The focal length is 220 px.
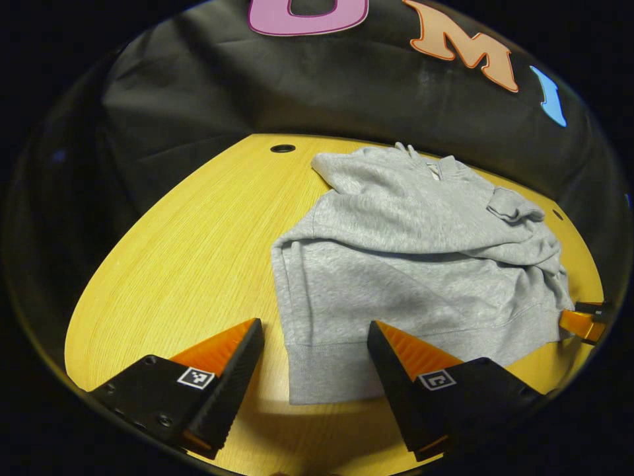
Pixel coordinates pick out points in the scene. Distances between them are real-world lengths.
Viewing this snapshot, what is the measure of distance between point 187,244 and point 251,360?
0.539ft

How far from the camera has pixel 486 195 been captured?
27.1cm

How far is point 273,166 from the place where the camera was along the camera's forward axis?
0.351 meters

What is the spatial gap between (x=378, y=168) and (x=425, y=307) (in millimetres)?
178

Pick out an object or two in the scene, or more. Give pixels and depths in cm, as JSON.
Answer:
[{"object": "grey sweatshirt", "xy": [415, 264], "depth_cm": 18.2}, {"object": "worktop", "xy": [191, 250], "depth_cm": 19.7}]

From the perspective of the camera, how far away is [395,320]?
0.142 meters

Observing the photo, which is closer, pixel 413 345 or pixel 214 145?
pixel 413 345

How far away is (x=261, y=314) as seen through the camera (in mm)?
151

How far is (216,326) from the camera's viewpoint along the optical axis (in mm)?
139

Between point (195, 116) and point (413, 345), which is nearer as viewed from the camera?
point (413, 345)

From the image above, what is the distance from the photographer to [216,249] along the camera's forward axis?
0.200 m

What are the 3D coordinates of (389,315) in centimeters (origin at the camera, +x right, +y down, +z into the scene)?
(5.6, 6.8, 14.6)

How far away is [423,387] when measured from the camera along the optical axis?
0.055 meters

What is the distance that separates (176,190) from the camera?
29.5 centimetres

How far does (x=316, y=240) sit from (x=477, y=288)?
0.171m

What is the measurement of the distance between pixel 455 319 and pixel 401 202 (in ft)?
0.436

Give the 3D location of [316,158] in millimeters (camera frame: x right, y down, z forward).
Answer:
(0, -141, 309)

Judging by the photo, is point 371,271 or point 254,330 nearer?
point 254,330
